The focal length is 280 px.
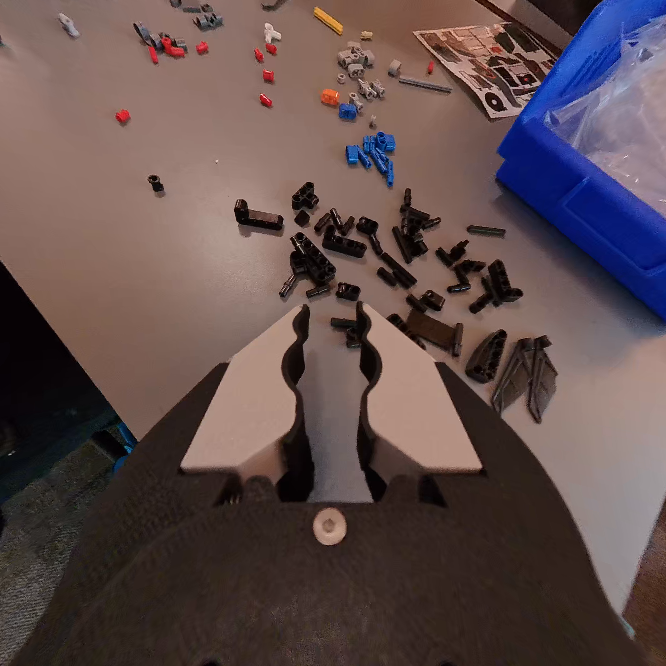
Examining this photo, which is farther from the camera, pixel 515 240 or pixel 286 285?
pixel 515 240

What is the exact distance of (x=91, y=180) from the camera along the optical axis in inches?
7.50

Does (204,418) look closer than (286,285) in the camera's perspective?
Yes

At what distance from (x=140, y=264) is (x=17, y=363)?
24.2cm

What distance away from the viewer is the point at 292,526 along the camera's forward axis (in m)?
0.05

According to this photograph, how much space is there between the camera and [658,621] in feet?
2.58

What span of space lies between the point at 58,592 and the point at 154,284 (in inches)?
6.29

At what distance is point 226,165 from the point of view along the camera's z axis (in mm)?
213

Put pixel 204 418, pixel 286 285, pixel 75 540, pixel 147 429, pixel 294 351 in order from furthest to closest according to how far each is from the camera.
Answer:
pixel 75 540
pixel 286 285
pixel 147 429
pixel 294 351
pixel 204 418

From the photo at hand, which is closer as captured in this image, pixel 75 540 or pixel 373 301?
pixel 373 301

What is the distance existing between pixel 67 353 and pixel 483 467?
439mm

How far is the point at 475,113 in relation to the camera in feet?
0.92

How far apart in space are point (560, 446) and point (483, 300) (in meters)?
0.10

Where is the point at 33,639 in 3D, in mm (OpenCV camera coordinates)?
(-44, 45, 41)

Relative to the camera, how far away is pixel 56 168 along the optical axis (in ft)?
0.62

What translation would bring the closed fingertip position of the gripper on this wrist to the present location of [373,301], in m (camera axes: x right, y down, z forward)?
(0.027, -0.006, 0.037)

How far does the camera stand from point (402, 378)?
87mm

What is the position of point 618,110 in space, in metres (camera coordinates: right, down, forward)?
(0.200, -0.156, 0.196)

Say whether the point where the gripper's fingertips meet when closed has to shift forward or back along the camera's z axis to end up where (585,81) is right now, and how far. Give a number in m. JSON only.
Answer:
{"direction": "forward", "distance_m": 0.066}

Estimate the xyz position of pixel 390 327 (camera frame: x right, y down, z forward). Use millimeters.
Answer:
(23, -2, 112)

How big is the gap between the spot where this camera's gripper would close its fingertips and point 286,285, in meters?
0.04

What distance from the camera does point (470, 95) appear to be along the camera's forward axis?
290 millimetres

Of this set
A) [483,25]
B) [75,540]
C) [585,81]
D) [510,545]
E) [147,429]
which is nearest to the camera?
[510,545]

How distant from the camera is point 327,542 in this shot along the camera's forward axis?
0.05 meters

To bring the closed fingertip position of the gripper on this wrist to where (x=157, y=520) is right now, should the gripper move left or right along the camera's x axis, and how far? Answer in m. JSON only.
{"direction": "left", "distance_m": 0.034}

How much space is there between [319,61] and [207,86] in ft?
0.38

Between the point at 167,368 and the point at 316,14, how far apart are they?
1.279 feet
